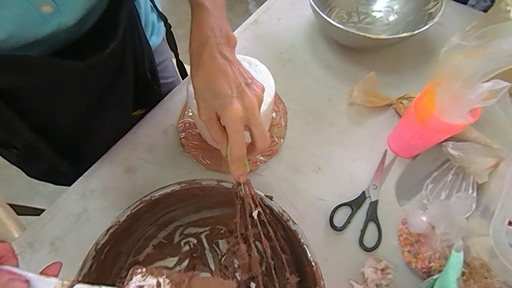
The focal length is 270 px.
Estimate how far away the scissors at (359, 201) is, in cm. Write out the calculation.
Opposite edges: (387, 150), (332, 229)
Real size across the view ≈ 14.8 cm
Apparent size = √((387 - 332)² + (229 - 150)²) = 96 px
Distance = focal length · real size / apparent size = 270 · 14.8 / 96 = 41.6 cm
